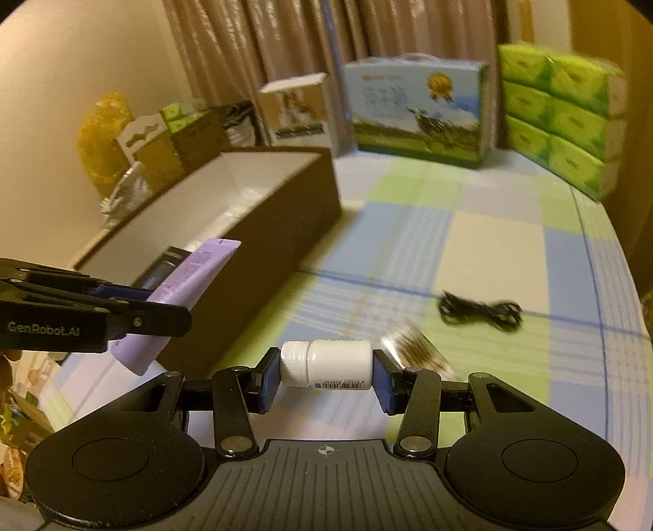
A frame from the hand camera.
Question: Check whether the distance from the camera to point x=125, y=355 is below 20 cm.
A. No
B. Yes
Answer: B. Yes

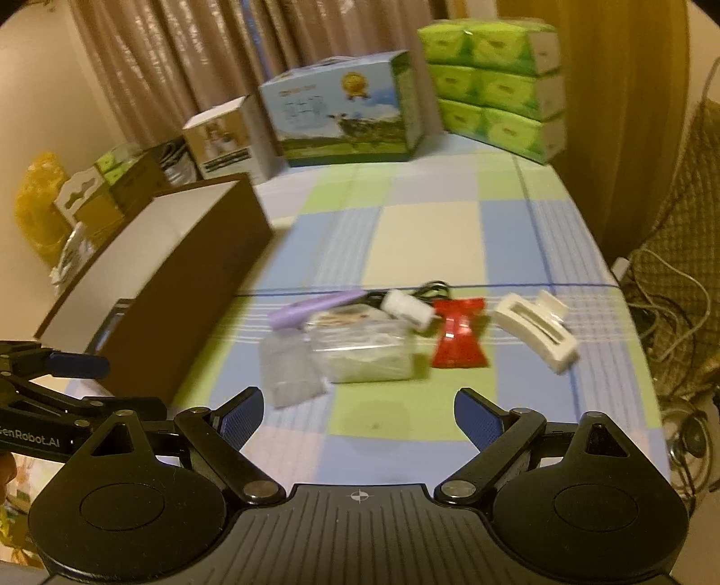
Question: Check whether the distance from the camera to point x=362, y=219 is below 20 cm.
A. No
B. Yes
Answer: A. No

